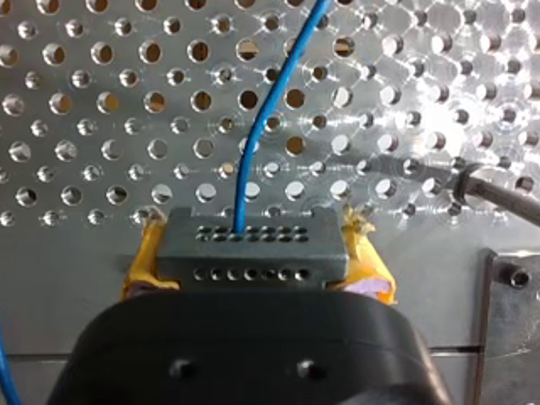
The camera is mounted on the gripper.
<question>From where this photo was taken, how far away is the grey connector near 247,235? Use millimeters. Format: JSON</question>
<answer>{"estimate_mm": 121}</answer>
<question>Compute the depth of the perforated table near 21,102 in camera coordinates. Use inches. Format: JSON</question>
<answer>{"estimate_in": 8.4}</answer>
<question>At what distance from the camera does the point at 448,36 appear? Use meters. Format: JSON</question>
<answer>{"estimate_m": 0.212}</answer>
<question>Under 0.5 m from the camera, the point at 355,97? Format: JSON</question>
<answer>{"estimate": true}</answer>
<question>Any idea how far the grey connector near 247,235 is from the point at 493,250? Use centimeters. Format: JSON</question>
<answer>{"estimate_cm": 15.6}</answer>
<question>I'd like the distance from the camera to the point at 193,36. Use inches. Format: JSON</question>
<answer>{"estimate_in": 8.2}</answer>
